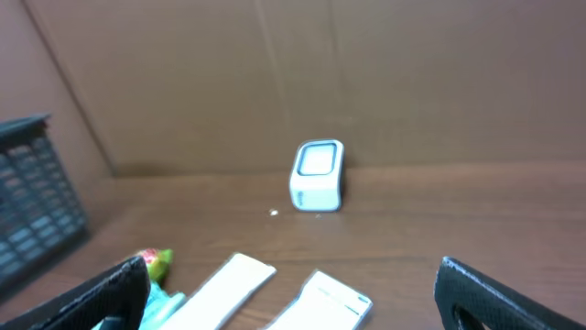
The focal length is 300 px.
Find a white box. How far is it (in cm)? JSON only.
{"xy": [316, 172], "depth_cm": 54.3}
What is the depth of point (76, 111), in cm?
92.9
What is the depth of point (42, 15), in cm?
79.9
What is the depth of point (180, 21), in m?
0.657
